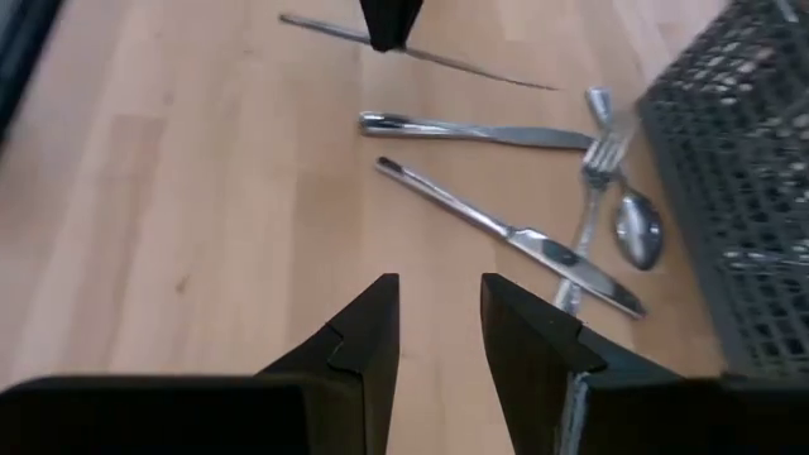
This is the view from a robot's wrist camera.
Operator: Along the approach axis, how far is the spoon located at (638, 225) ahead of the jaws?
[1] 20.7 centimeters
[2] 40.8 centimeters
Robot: [1]
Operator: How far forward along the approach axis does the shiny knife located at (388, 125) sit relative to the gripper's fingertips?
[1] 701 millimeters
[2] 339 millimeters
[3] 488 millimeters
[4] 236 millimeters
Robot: [4]
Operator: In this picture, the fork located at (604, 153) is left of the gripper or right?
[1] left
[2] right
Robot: [2]
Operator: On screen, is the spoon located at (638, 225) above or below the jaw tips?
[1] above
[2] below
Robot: [1]
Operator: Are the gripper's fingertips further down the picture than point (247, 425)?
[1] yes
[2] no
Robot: [2]
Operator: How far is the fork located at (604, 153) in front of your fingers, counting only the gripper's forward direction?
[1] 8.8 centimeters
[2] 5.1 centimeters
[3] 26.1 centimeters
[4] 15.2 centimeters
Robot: [3]
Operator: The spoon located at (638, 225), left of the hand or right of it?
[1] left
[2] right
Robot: [2]
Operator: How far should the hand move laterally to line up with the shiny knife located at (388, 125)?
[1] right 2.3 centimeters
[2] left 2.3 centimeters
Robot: [2]
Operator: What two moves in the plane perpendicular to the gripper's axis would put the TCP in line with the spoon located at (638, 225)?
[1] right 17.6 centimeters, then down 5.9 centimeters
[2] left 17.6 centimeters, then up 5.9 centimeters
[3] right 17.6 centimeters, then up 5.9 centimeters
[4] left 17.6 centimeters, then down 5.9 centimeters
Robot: [1]
